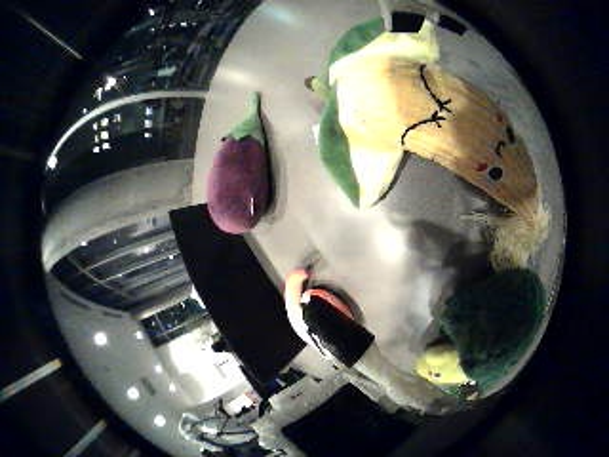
Any idea how far pixel (307,355) is from pixel (339,198)? Give it in centimeters. Format: JSON
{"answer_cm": 40.5}
Quick check: how far is pixel (297,153) from pixel (290,240)? Give it in centimeters. Format: JSON
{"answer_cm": 12.2}
Checking: how far is pixel (343,235) from my camera right now? Give it in centimeters. Format: JSON
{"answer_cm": 15.3}
Do you think pixel (297,153) or pixel (290,240) is closer to the camera? Format: JSON
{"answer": "pixel (297,153)"}
Estimate how far from the lens pixel (301,198) is. Give it in centimeters. Format: JSON
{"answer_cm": 17.9}
Compute the norm of the vector from pixel (301,198) to pixel (223,174). Give it in centimeters. Format: JSON
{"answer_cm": 9.8}
